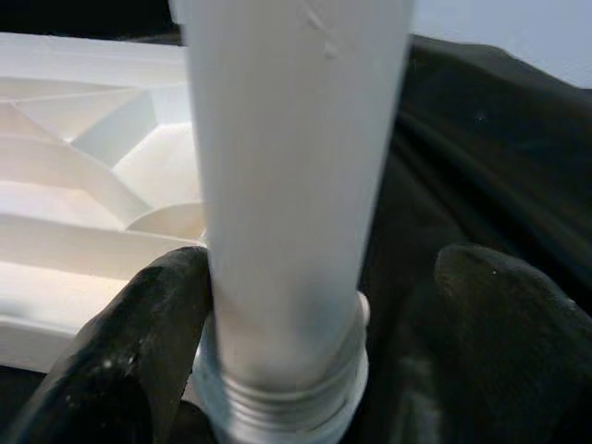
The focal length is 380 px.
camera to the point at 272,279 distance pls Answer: The range from the camera to the point at 272,279 is 7 centimeters.
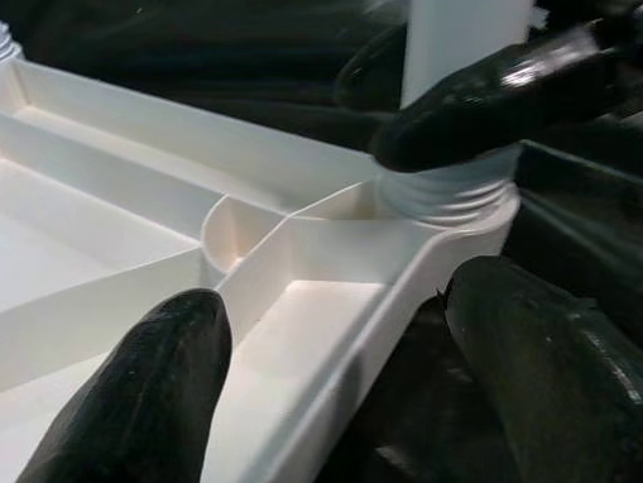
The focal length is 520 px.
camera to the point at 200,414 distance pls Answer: The range from the camera to the point at 200,414 is 8 centimeters.
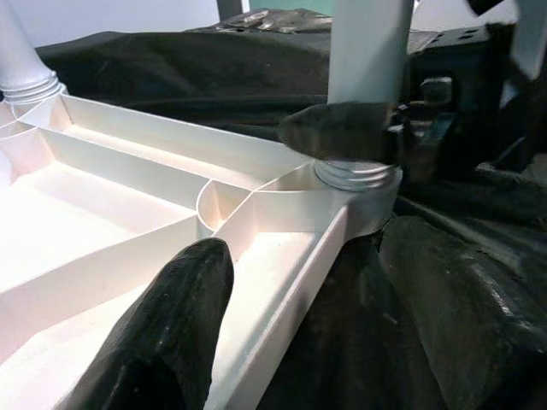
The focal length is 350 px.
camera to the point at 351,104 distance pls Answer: The range from the camera to the point at 351,104 is 15 centimeters.
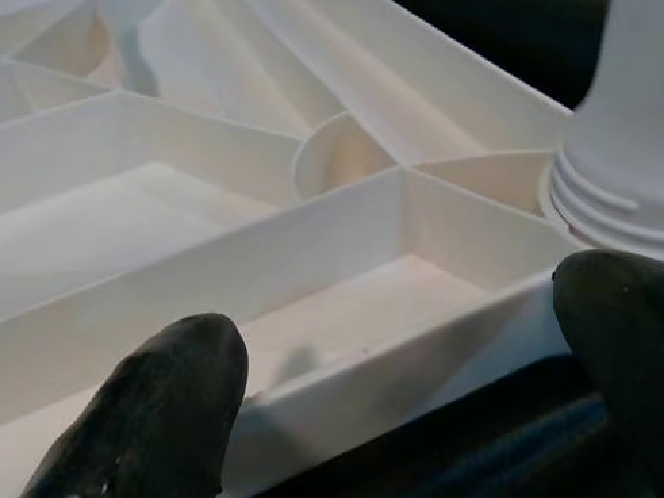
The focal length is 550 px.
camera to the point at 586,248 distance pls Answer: The range from the camera to the point at 586,248 is 12 centimeters.
